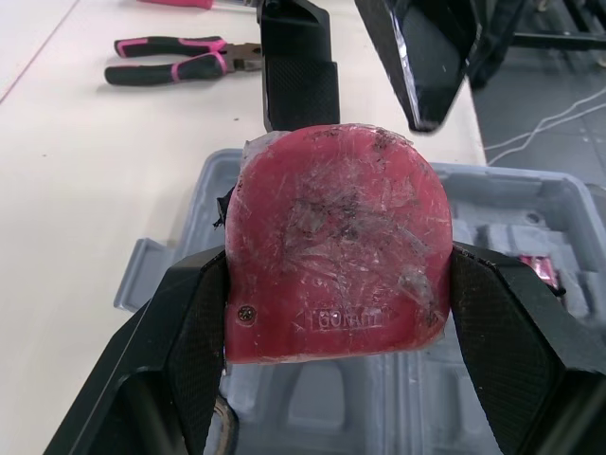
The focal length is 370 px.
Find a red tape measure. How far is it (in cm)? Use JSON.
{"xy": [336, 257], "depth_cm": 9.2}
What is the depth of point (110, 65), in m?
0.329
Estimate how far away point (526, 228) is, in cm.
22.3
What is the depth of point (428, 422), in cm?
17.4
